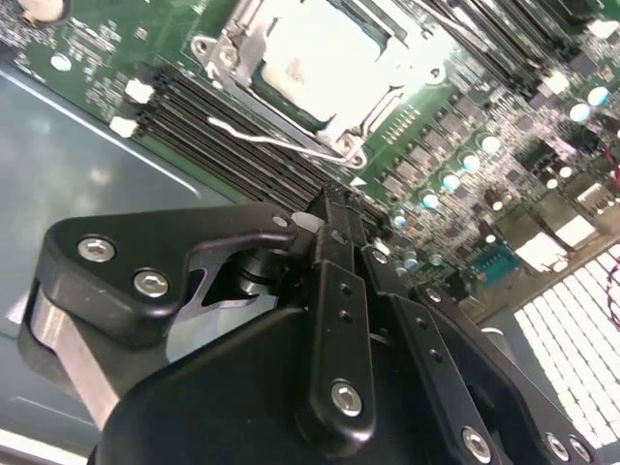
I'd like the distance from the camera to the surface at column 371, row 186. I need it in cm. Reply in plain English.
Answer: The depth of the surface at column 371, row 186 is 21.3cm.
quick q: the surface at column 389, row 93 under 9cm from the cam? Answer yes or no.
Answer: no
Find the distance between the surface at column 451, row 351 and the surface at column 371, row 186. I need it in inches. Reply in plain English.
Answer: The vector from the surface at column 451, row 351 to the surface at column 371, row 186 has a length of 4.9in.
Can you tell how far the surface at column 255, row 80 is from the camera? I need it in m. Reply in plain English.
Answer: The surface at column 255, row 80 sits 0.179m from the camera.
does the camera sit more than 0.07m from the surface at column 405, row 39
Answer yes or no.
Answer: yes
